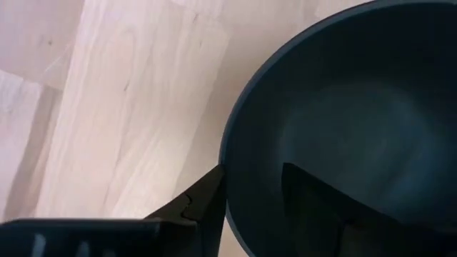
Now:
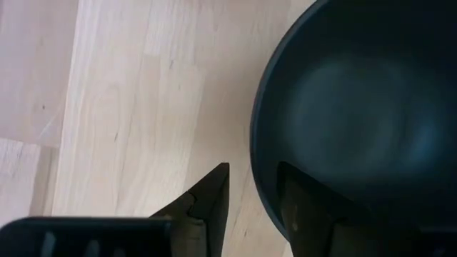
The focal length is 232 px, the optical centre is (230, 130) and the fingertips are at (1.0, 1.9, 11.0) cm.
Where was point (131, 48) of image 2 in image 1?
out of view
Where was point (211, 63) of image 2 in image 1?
[238, 24]
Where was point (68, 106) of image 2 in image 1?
[78, 44]
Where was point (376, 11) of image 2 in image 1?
out of view
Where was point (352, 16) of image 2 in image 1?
out of view
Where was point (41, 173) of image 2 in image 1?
[41, 115]
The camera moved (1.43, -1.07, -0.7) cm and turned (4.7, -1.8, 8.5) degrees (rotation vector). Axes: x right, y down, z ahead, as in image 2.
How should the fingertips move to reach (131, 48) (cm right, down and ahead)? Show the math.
In image 1: out of view, so can't triangulate
Estimated depth ≈ 16.1 cm
Right of the camera ≈ -7.0 cm
Down from the camera ≈ -5.8 cm
From the fingertips = (right, down, depth) − fingertips = (-7.0, -5.8, 16.1) − (1.0, 1.9, 11.0) = (-8.0, -7.7, 5.1) cm
If I closed now, would that point be between the fingertips? no
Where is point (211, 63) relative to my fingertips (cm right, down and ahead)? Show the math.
In image 1: (238, 24)
Lens distortion: small
Corrected for the turn = (238, 24) rotated by (-4.7, 1.8, -8.5) degrees = (231, 46)
Shift in x = 231 − 211 = 20 px
Pixels from centre = 231 − 230 = 1 px
Depth = (focal length × move right − pixels from centre × move ahead) ÷ shift = (232 × 1.43 − 1 × (-0.7)) ÷ 20 = (331.76 − (-0.7)) ÷ 20 = 332.46 ÷ 20 = 16.6 cm
Right of the camera = (x − centre x) × depth ÷ focal length = (211 − 230) × 16.6 ÷ 232 = -1.4 cm
Down from the camera = (y − centre y) × depth ÷ focal length = (63 − 130) × 16.6 ÷ 232 = -4.8 cm
From the fingertips = (right, down, depth) − fingertips = (-1.4, -4.8, 16.6) − (1.0, 1.9, 11.0) = (-2.4, -6.7, 5.6) cm
If I closed now, would that point be between the fingertips? no
